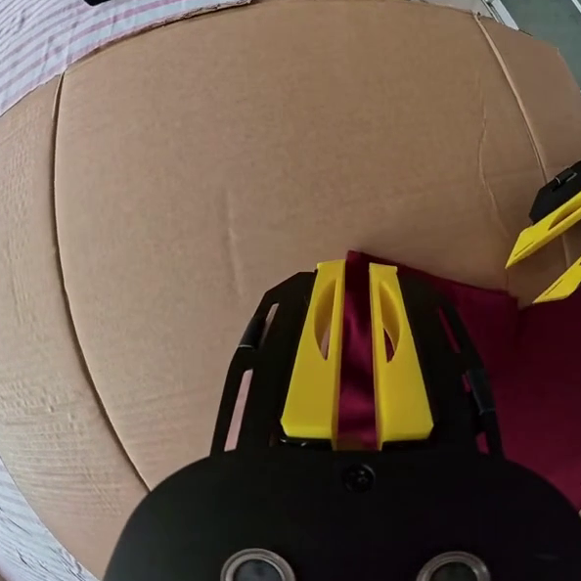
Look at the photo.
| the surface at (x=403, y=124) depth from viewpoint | 7.0in |
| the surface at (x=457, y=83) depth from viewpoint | 6.7in |
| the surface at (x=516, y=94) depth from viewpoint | 6.4in |
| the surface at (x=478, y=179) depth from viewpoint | 7.0in |
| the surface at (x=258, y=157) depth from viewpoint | 7.3in |
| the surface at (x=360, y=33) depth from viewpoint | 6.6in |
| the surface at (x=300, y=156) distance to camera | 7.2in |
